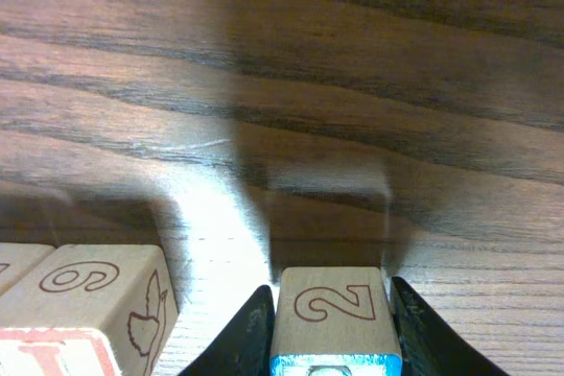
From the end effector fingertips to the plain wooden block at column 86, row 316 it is 2.2 in.
